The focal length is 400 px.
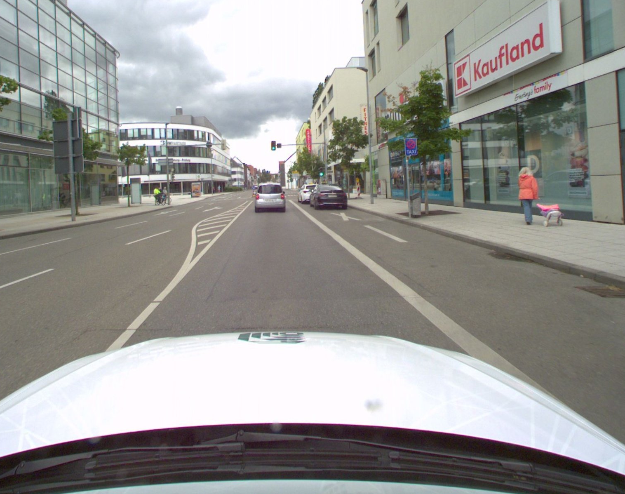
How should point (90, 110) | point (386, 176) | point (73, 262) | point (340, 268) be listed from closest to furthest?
1. point (340, 268)
2. point (73, 262)
3. point (386, 176)
4. point (90, 110)

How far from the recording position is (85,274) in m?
6.72

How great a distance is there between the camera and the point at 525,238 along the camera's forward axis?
958cm

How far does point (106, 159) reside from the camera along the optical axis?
34.2 meters

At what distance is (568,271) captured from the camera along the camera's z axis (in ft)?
22.9

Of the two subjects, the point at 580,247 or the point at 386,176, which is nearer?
the point at 580,247

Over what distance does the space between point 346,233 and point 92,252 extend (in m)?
6.76

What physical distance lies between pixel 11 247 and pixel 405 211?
1470 cm

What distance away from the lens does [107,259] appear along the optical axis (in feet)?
26.6

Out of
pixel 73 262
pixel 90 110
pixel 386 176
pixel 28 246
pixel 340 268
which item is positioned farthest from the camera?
pixel 90 110

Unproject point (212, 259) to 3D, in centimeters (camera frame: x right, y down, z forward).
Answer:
(-198, 23, 779)

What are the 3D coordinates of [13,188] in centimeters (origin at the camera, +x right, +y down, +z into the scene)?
(-1988, -367, 2420)

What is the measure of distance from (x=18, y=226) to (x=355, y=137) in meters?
22.2

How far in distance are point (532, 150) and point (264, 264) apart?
14.5 meters

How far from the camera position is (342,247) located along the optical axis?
931 cm

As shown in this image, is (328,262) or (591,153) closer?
(328,262)

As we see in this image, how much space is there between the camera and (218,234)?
460 inches

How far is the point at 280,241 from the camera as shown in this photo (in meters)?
10.2

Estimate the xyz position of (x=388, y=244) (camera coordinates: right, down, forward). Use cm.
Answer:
(172, -9, 982)

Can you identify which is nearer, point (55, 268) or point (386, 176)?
point (55, 268)

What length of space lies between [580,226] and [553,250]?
3247 millimetres

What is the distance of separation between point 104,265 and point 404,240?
695 centimetres

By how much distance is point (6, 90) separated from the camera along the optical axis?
14.9 meters
